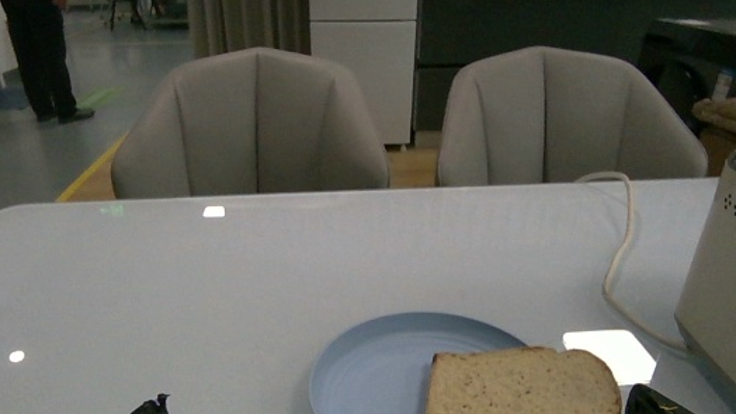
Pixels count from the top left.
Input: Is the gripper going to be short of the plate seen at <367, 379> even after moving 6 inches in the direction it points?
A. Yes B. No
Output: A
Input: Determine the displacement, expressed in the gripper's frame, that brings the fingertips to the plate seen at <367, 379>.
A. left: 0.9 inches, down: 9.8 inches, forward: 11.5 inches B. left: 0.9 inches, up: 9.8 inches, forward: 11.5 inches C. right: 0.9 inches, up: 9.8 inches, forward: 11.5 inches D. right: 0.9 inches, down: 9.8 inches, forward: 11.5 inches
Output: D
